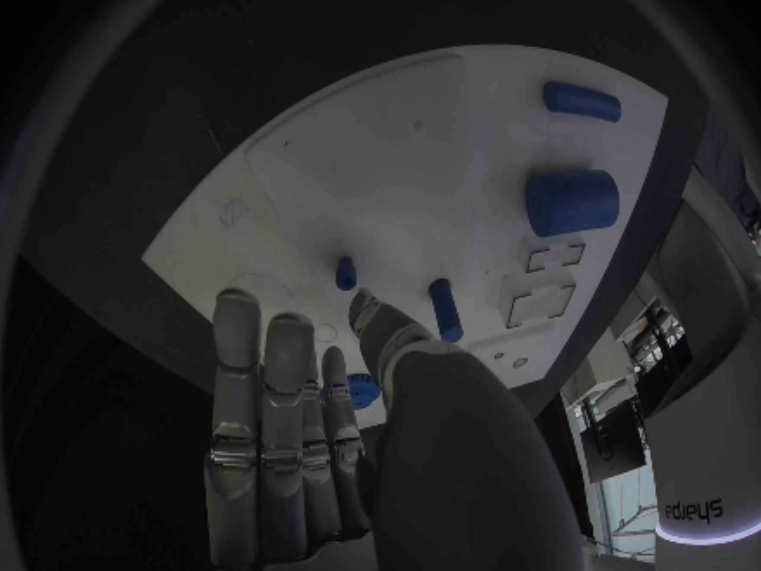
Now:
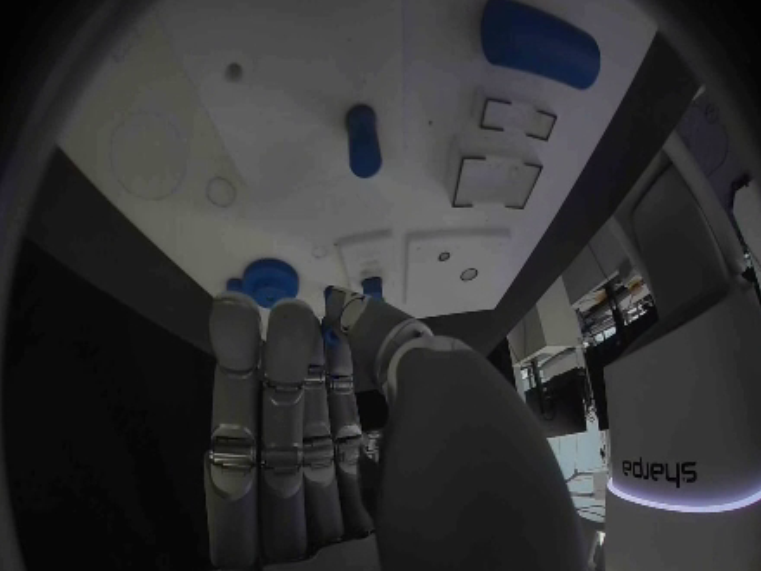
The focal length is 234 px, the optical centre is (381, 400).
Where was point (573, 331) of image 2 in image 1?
[622, 362]
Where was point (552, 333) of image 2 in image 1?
[601, 371]
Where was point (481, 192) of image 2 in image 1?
[529, 313]
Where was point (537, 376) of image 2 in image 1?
[590, 414]
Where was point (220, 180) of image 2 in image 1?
[324, 324]
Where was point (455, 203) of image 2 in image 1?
[509, 325]
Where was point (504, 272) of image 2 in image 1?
[549, 352]
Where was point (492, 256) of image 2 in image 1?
[538, 346]
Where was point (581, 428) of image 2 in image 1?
[640, 462]
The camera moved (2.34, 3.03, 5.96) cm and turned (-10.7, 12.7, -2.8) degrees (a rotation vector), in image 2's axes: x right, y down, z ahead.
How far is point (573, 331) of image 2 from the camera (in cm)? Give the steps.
Match in image 1: (622, 362)
Lens distortion: too large to triangulate
Depth ~ 122.6 cm
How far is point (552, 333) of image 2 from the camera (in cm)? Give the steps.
Match in image 1: (601, 371)
Lens distortion: too large to triangulate
Depth ~ 120.4 cm
